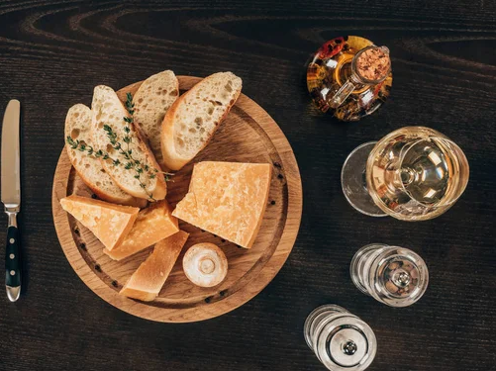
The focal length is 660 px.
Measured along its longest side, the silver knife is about 22.5 centimetres.
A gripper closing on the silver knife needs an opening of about 1.8 centimetres.
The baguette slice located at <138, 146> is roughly 5.0 centimetres across.
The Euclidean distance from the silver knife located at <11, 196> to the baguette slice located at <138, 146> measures 15.6 centimetres.
